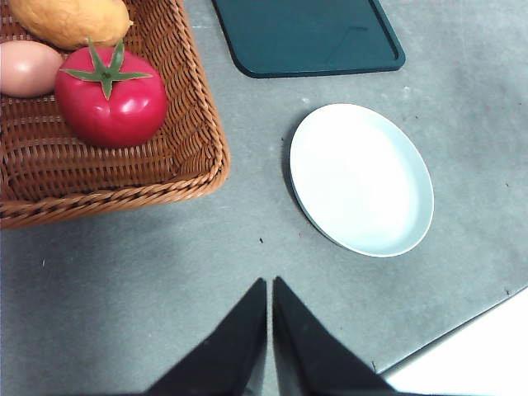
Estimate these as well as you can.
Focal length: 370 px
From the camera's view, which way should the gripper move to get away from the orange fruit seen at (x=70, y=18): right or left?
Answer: right
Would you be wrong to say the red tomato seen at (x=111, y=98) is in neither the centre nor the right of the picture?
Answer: no
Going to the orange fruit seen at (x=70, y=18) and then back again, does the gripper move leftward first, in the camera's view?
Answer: yes
